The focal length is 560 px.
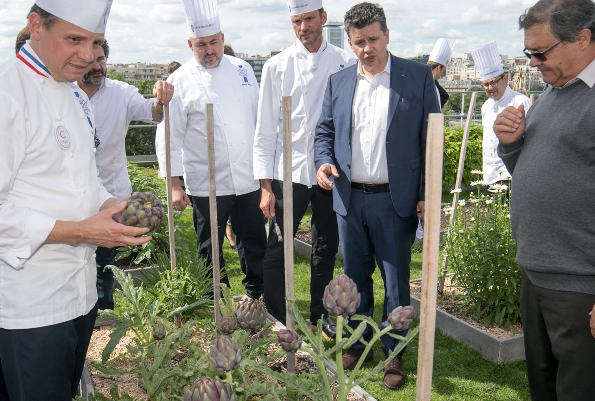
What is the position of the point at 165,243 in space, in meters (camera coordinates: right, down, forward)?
(-1.27, 0.41, 5.43)

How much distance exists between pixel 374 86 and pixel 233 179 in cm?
135

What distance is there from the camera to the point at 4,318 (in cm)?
183

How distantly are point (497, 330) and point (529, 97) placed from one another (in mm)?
2821

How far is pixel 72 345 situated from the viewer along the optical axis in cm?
200

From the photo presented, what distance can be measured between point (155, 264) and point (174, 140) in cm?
158

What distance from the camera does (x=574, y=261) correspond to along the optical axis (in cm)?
197

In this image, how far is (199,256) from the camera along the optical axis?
13.6 ft

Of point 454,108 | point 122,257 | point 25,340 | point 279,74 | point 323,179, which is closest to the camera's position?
point 25,340

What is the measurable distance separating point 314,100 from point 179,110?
1.00m

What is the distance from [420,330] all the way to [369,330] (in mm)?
2636

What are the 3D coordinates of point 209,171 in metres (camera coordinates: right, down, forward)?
(-0.45, -0.15, 2.89)

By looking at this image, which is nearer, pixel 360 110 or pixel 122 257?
pixel 360 110

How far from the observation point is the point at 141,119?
3471 mm

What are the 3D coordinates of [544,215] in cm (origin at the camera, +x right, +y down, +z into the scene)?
(92, 6, 204)

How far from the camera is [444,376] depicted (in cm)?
354

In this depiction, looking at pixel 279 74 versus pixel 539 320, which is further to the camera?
pixel 279 74

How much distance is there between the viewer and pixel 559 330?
6.70ft

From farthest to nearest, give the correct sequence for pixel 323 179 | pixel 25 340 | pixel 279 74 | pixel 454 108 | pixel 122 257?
pixel 454 108
pixel 122 257
pixel 279 74
pixel 323 179
pixel 25 340

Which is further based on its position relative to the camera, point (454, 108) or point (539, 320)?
point (454, 108)

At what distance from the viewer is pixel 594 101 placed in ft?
6.19

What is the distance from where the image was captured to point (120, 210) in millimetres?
1850

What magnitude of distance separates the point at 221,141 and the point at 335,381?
207 centimetres
